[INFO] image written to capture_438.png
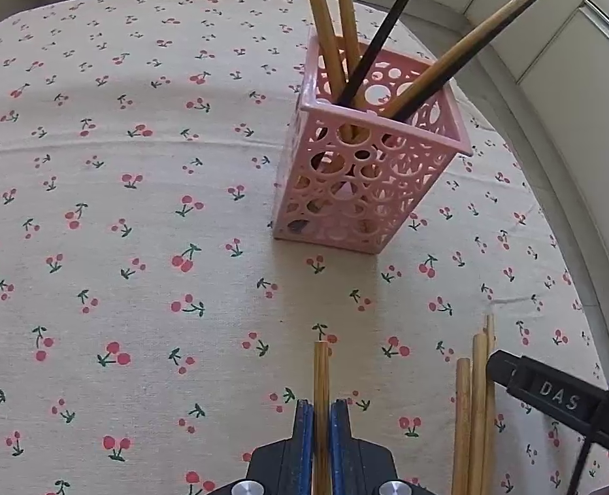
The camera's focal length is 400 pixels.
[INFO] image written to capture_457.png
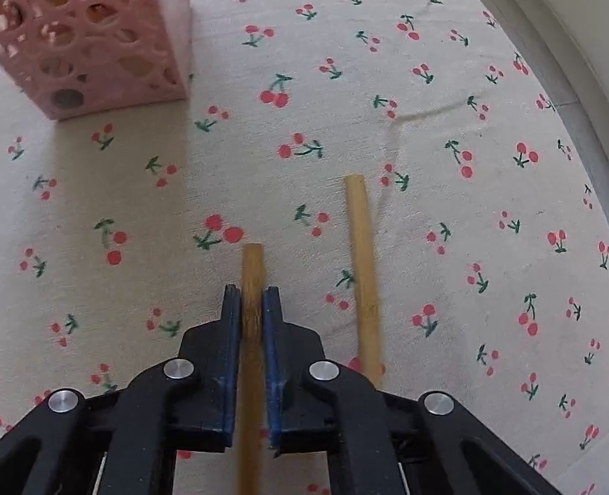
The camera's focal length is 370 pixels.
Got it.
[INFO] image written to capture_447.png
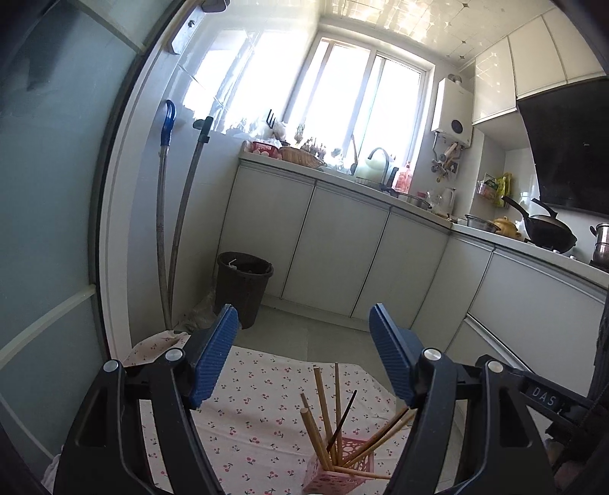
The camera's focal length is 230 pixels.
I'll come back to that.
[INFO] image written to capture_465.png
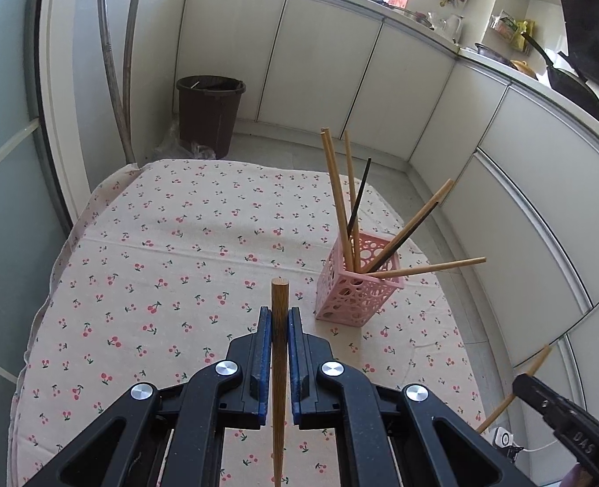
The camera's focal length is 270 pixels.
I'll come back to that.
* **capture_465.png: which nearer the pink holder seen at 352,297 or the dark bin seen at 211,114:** The pink holder
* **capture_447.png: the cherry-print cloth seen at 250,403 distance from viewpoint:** 37.1 cm
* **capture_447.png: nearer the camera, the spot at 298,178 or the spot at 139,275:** The spot at 139,275
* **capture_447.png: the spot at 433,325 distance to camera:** 106.5 cm
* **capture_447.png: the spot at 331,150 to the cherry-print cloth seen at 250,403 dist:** 167.2 cm
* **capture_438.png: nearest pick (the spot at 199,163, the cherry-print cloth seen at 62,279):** The cherry-print cloth seen at 62,279
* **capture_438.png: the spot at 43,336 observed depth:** 17.3 cm
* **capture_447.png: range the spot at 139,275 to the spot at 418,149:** 189.2 cm
